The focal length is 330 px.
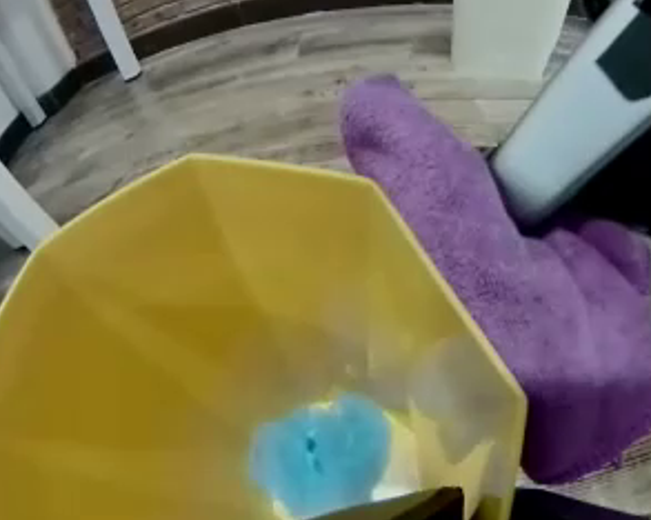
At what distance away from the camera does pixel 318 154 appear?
25.27 inches

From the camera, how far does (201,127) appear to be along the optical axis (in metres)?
0.821

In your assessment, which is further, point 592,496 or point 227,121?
point 227,121

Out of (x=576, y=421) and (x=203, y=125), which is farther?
(x=203, y=125)

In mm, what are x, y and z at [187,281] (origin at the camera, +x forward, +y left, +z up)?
(168, 65, -8)

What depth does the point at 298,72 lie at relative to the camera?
90.0 cm

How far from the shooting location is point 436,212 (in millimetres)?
99

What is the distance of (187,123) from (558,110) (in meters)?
0.920

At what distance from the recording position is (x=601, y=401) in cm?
6.6

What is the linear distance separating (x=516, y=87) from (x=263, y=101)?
596 millimetres

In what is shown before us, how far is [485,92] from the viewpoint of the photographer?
0.697m

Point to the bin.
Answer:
[141, 372]

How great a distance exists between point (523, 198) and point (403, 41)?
3.501ft

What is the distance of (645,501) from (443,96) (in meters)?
0.826

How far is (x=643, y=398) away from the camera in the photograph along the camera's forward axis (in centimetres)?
6.0

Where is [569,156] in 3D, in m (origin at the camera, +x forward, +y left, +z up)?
(0.078, -0.065, 0.033)

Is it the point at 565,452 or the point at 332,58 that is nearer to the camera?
the point at 565,452

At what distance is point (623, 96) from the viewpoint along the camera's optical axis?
0.064 meters
